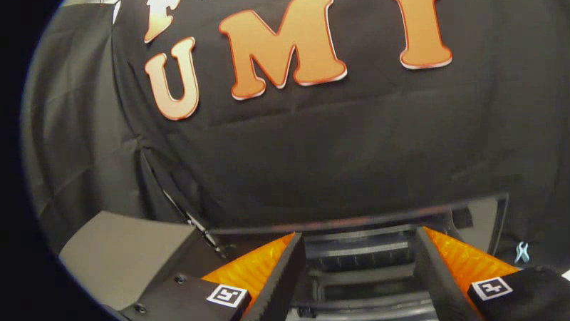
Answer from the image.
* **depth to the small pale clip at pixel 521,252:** 24.4 in
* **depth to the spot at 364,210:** 30.7 in
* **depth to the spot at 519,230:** 24.4 in
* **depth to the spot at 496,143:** 20.9 in
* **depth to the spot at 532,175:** 20.1 in
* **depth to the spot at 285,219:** 35.8 in
